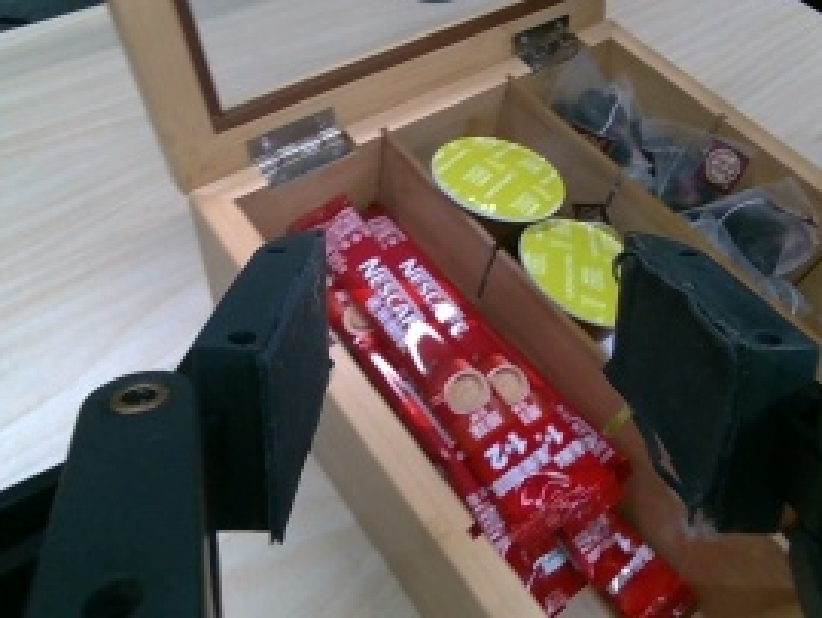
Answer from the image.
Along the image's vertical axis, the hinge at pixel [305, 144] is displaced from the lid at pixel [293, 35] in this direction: down.
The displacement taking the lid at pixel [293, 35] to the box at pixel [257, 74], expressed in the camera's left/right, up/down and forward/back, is 12 millimetres to the left, 17 millimetres down and 6 millimetres back.
